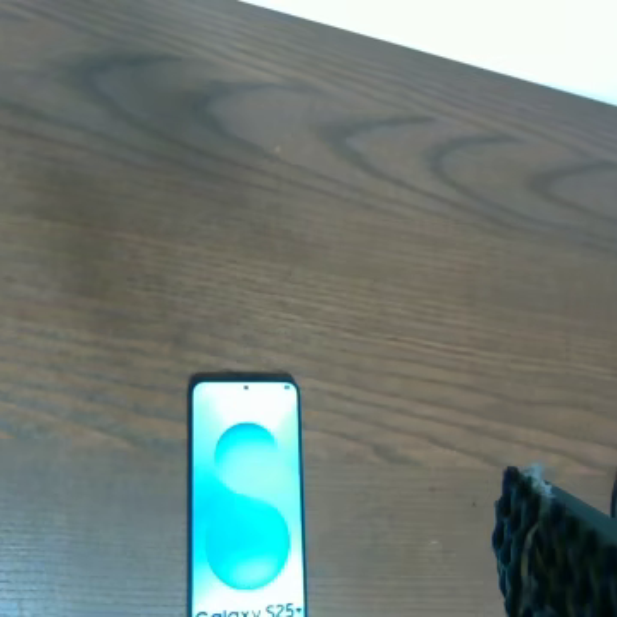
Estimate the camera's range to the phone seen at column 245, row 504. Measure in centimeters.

35.1

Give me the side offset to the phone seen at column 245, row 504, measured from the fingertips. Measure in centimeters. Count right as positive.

+0.3

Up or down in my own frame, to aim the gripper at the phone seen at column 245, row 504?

down

